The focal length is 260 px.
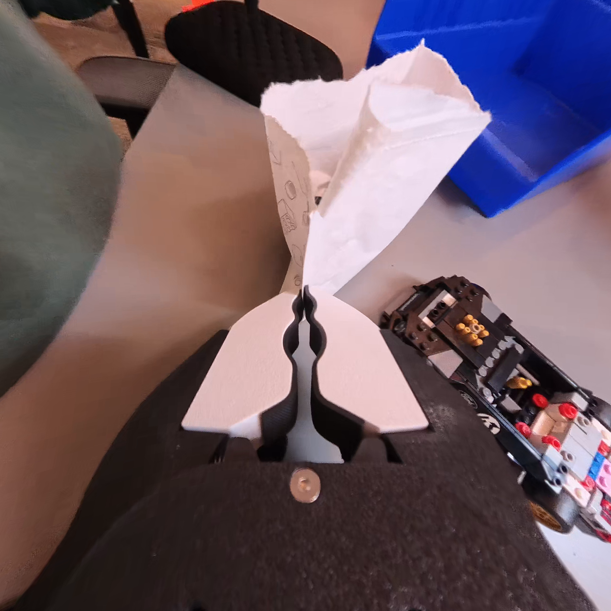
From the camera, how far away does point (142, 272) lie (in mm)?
170

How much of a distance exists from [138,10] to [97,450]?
2.576 metres

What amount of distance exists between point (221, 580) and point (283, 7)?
1.758ft

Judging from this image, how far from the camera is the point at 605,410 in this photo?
0.152m

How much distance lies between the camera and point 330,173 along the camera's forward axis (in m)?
0.109

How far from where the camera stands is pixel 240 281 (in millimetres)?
177

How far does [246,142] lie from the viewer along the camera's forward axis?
23.2 centimetres

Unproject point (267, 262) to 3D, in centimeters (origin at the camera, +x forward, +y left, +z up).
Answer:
(18.6, 2.8, 3.1)

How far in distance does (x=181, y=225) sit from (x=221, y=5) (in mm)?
293

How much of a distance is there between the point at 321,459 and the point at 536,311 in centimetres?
20.1

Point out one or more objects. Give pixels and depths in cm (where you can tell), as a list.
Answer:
- counter [463, 257]: 21.4 cm
- white paper bag [363, 158]: 9.1 cm
- lego car [516, 396]

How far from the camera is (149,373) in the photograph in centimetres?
14.6

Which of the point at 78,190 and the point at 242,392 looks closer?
the point at 242,392

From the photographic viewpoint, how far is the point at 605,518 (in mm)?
129

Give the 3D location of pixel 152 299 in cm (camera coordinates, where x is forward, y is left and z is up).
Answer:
(16.3, 9.8, 0.4)

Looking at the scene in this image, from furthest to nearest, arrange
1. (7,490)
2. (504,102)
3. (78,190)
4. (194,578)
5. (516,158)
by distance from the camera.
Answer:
(504,102) → (516,158) → (78,190) → (7,490) → (194,578)

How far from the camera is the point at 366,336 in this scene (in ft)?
0.305

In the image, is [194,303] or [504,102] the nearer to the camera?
[194,303]
